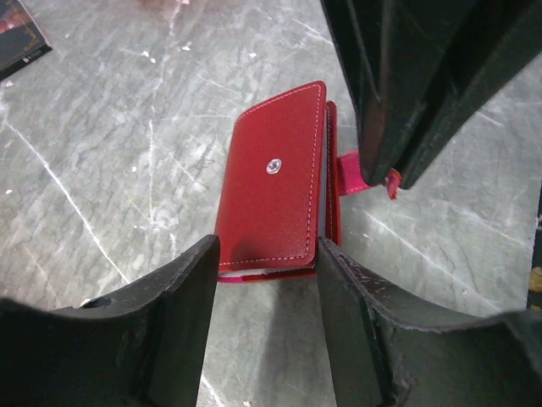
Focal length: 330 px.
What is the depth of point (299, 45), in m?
0.27
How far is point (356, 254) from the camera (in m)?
0.18
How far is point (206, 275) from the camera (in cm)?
11.8
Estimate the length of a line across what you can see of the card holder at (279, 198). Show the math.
Physical size ~ 6.2 cm
Edges: (223, 184), (337, 179)
Size in pixels = sqrt((337 - 223)**2 + (184 - 179)**2) = 114 px
